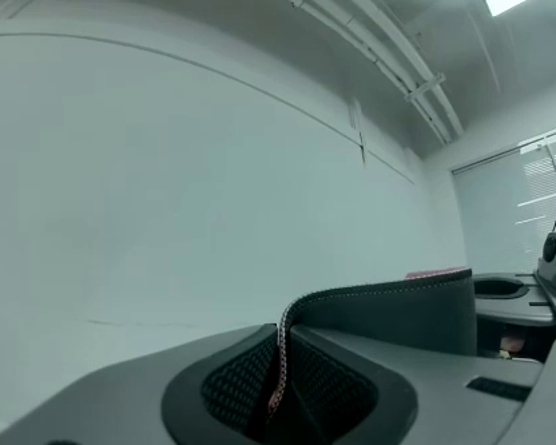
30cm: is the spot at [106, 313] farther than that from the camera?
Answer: Yep
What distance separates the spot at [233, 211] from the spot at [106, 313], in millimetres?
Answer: 504mm
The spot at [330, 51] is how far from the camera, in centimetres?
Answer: 150.7cm
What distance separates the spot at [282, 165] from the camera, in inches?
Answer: 33.9in
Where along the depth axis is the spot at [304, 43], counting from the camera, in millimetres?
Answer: 1292mm
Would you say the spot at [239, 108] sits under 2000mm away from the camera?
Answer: Yep
